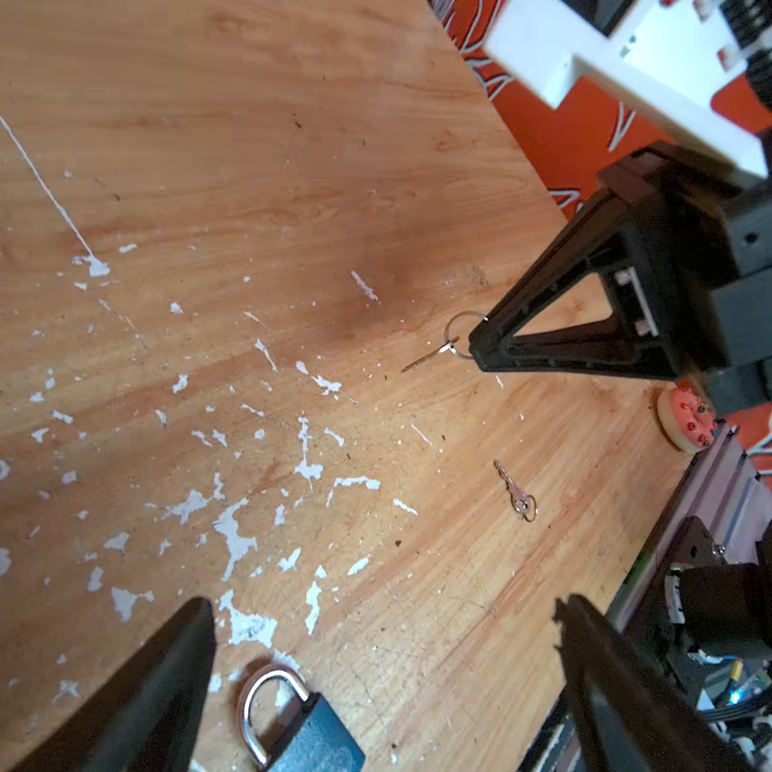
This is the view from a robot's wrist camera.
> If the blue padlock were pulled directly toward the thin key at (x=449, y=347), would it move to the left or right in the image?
Right
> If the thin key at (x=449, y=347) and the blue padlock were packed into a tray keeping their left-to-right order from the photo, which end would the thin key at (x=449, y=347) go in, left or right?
Right
